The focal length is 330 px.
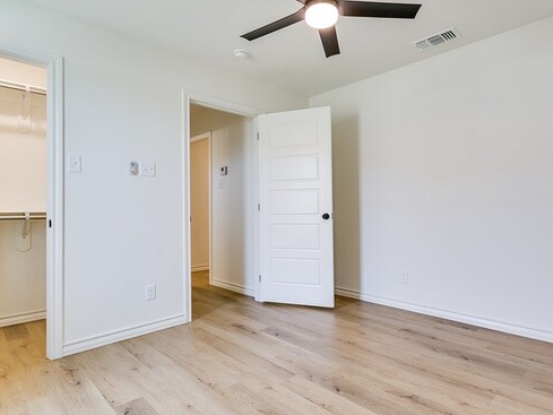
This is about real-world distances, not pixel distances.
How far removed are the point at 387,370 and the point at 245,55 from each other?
275 cm

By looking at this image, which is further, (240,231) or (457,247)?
(240,231)

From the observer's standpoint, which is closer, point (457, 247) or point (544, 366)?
point (544, 366)

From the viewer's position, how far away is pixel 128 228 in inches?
107

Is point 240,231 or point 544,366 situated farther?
point 240,231

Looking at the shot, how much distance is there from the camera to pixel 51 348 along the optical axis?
2364 mm

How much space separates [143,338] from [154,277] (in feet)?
1.55

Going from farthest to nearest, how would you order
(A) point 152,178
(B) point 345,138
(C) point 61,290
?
(B) point 345,138
(A) point 152,178
(C) point 61,290

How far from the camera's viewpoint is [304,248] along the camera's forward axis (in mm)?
3387

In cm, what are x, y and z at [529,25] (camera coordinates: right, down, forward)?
(194, -139, 238)

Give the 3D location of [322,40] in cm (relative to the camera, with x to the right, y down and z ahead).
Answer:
(30, -106, 208)

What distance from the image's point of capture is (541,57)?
92.0 inches

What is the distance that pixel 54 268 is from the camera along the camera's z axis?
240 cm

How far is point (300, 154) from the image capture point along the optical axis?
341cm

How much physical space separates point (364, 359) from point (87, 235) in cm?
213

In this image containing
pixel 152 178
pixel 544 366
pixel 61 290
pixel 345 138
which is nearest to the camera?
pixel 544 366

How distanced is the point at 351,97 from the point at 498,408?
10.1ft

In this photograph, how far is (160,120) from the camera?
288 cm

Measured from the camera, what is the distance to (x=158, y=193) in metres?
2.88

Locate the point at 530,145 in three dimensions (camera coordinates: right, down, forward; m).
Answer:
(1.96, -0.48, 2.39)

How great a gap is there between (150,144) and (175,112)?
0.37m

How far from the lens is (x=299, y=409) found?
1662 millimetres

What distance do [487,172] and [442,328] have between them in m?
1.35
